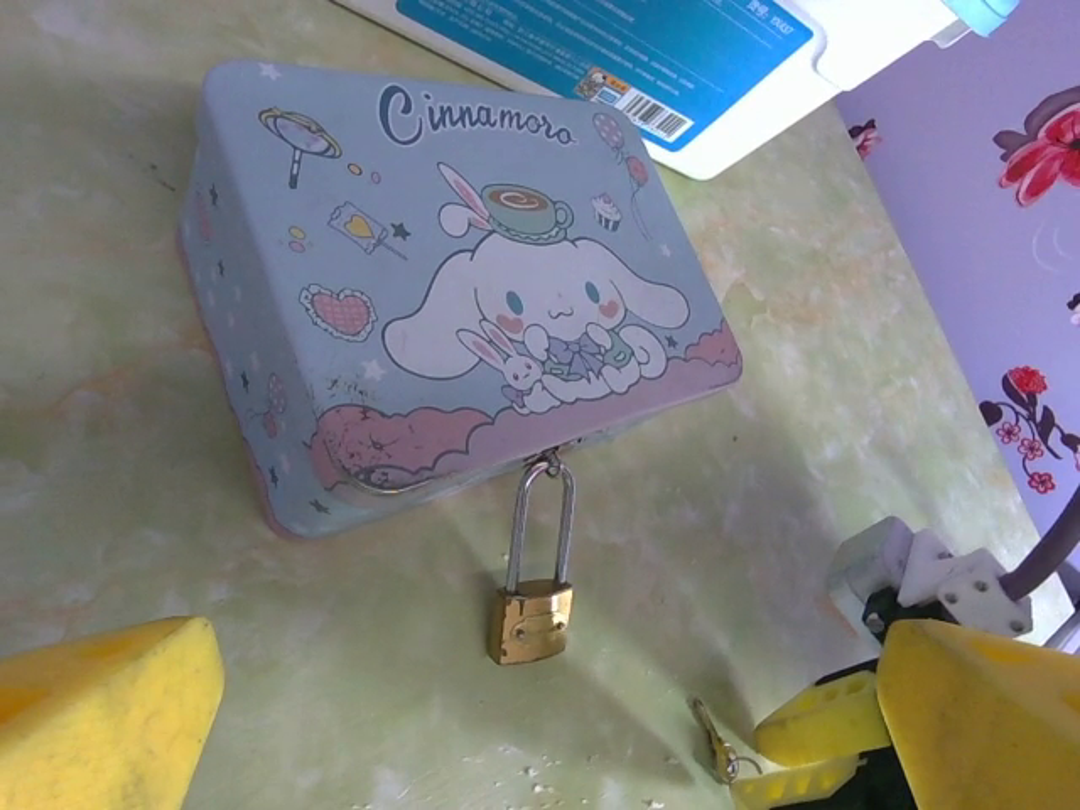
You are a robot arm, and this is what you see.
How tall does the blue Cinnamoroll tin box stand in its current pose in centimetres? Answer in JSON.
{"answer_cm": 7.6}
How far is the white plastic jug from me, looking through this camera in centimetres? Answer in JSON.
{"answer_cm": 35.4}
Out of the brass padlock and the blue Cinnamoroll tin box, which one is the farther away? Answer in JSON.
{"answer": "brass padlock"}
